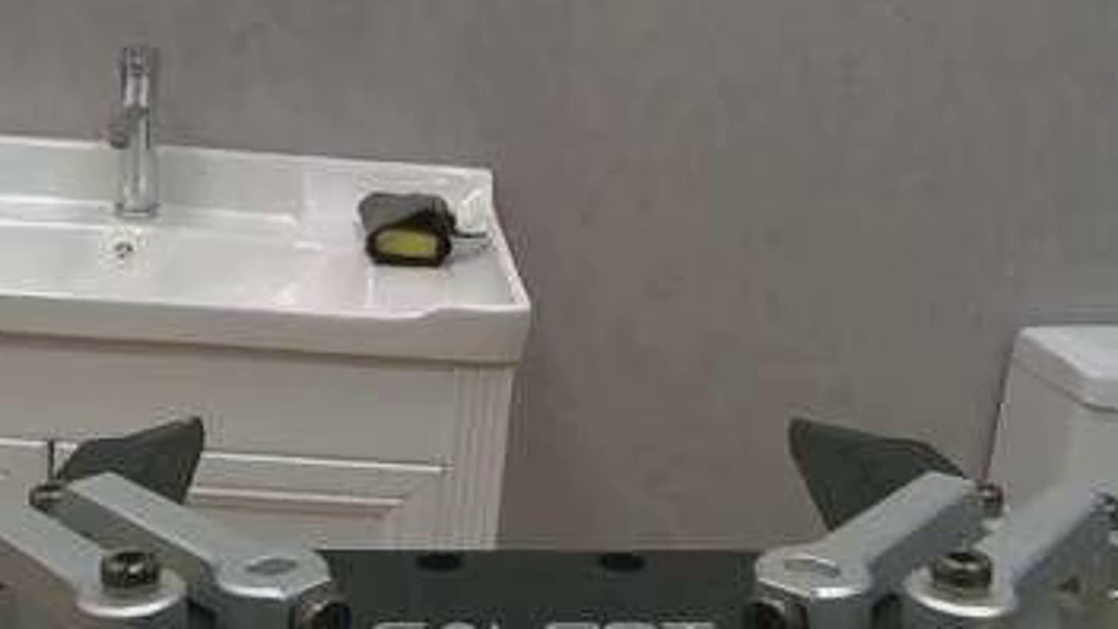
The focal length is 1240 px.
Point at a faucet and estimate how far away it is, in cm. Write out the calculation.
Location: (131, 135)
Edges: (131, 46), (131, 217)
Span in the image = 217 - 46 = 171 px
Real span ~ 19.3 cm
Depth = focal length * real span / span in the image = 1240 * 19.3 / 171 = 140.0 cm
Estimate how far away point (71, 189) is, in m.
1.416
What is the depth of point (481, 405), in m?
1.031
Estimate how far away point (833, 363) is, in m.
1.563
